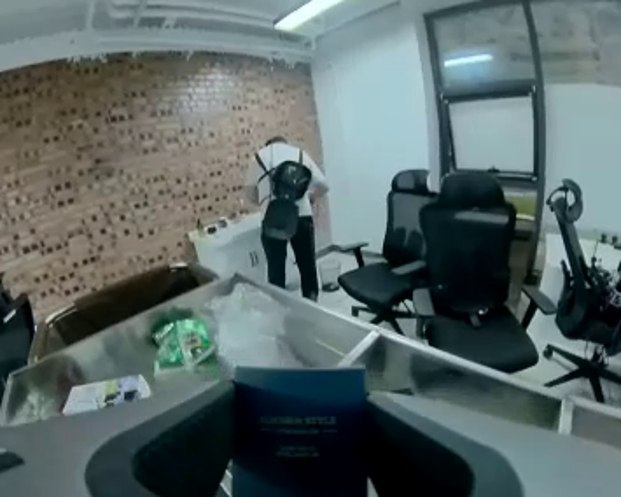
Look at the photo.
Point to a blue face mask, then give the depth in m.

not found

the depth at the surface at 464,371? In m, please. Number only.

0.22

